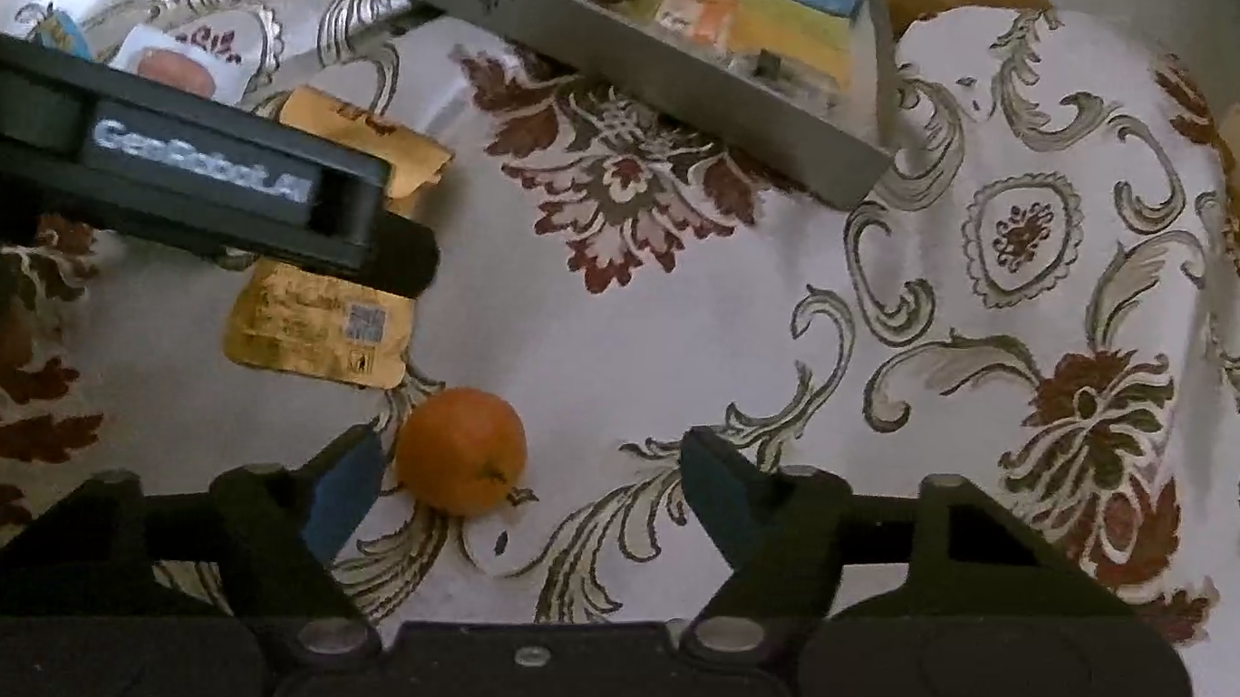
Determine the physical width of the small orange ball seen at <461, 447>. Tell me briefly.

Edge to edge, the small orange ball seen at <461, 447> spans 3.5 cm.

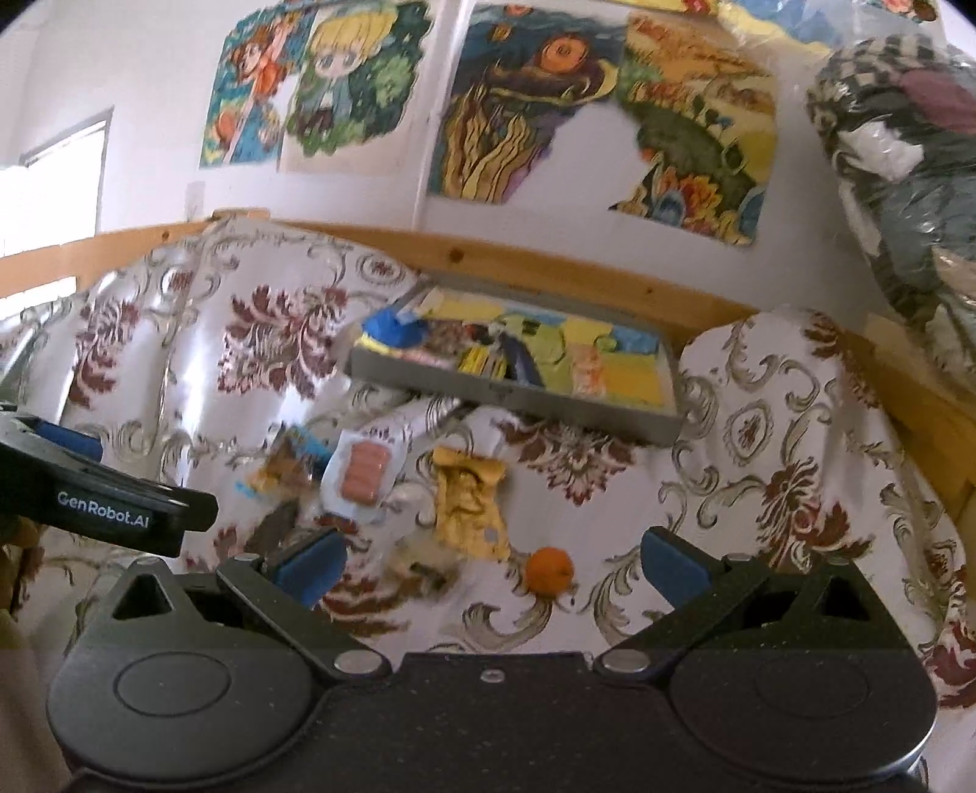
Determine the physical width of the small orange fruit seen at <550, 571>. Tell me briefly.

Edge to edge, the small orange fruit seen at <550, 571> spans 3.6 cm.

